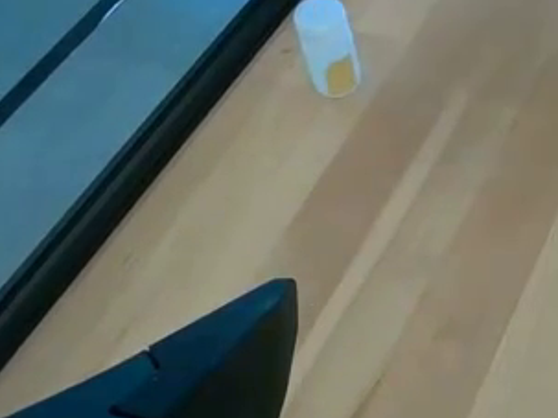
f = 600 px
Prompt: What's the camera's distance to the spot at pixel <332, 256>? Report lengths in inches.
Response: 13.8

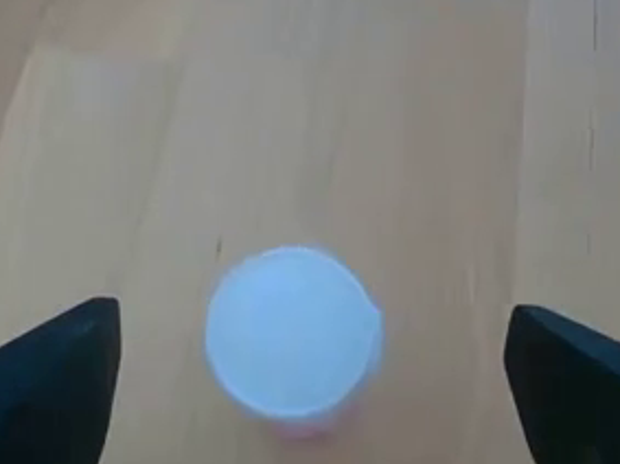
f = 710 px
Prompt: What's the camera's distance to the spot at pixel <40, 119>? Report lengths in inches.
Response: 7.6

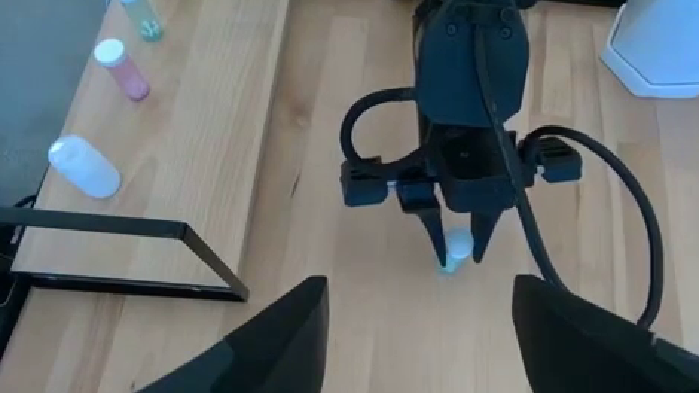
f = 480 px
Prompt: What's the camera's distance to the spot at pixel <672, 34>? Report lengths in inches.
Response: 17.9

